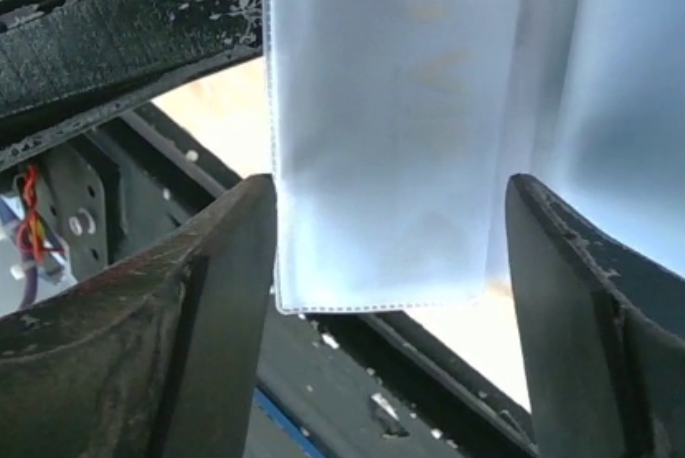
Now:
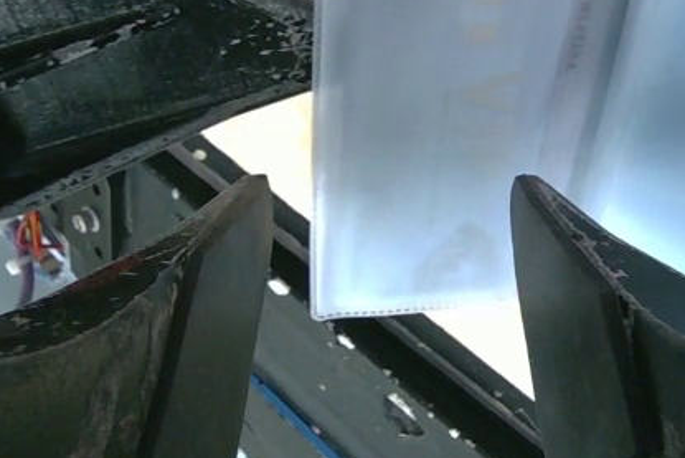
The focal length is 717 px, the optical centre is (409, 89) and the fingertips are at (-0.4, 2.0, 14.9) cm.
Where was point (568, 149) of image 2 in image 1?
[526, 133]
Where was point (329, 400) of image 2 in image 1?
[316, 401]
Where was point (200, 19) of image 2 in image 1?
out of view
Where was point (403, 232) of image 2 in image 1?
[368, 221]
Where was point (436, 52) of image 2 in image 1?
[382, 34]
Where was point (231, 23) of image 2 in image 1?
out of view
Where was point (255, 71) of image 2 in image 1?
[205, 37]
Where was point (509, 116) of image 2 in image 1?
[461, 97]
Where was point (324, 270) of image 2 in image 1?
[288, 260]
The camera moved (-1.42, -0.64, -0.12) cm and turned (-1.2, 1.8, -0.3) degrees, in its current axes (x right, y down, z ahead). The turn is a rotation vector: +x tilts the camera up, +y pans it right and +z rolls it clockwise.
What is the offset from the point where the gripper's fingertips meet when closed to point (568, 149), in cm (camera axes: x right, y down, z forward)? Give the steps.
In image 1: (526, 133)
Lens distortion: small
Without the rotation = (526, 133) rotated by (1.2, -1.8, 0.3) degrees = (503, 118)
Parallax in x = 503 - 568 = -65 px
Pixels from centre = 503 - 409 = 94 px
Depth = (focal length * move right - pixels from centre * move ahead) / parallax = (717 * (-1.42) - 94 * (-0.12)) / (-65) = (-1018.14 - (-11.28)) / (-65) = -1006.86 / (-65) = 15.5 cm
Right of the camera = (x - centre x) * depth / focal length = (568 - 409) * 15.5 / 717 = 3.4 cm
Down from the camera = (y - centre y) * depth / focal length = (149 - 89) * 15.5 / 717 = 1.3 cm
Offset = (right, down, depth) - fingertips = (3.4, 1.3, 15.5) - (-0.4, 2.0, 14.9) = (3.8, -0.7, 0.6) cm
If I closed now, would that point be between the fingertips? maybe
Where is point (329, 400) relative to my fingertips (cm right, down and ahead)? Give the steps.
In image 1: (316, 401)
Lens distortion: small
Without the rotation = (316, 401) rotated by (1.2, -1.8, 0.3) degrees = (292, 384)
Parallax in x = 292 - 329 = -37 px
Pixels from centre = 292 - 409 = -117 px
Depth = (focal length * move right - pixels from centre * move ahead) / parallax = (717 * (-1.42) - (-117) * (-0.12)) / (-37) = (-1018.14 - 14.04) / (-37) = -1032.18 / (-37) = 27.9 cm
Right of the camera: about -3.2 cm
Down from the camera: about 12.2 cm
Offset = (right, down, depth) - fingertips = (-3.2, 12.2, 27.9) - (-0.4, 2.0, 14.9) = (-2.8, 10.2, 13.0) cm
If I closed now, would that point be between the fingertips? no
